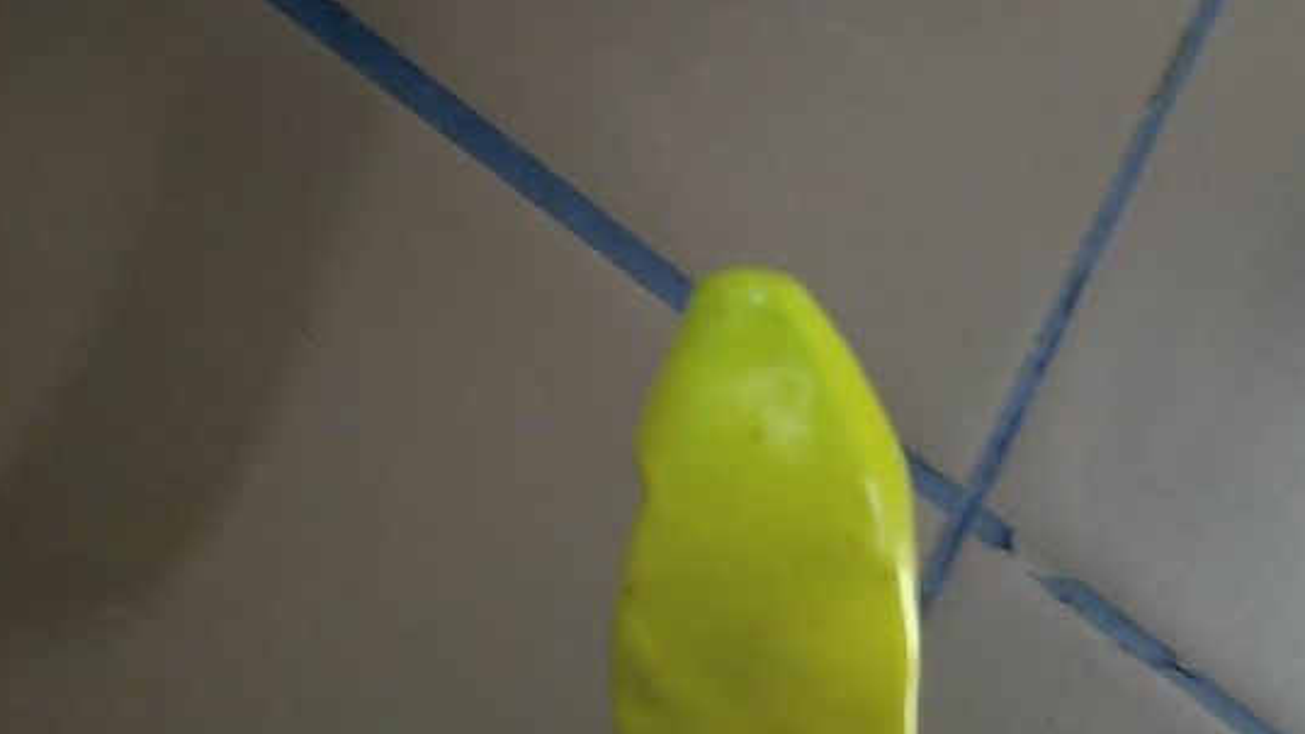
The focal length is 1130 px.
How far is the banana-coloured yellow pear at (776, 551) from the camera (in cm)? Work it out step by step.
Physical size ≈ 3.3 cm
Edges: (630, 551), (912, 551)
Size in pixels = 912 - 630 = 282 px
Depth = focal length · physical size / size in pixels = 1130 · 3.3 / 282 = 13.2 cm
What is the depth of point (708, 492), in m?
0.13
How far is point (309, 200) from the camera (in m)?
0.27
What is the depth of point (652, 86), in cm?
30.9
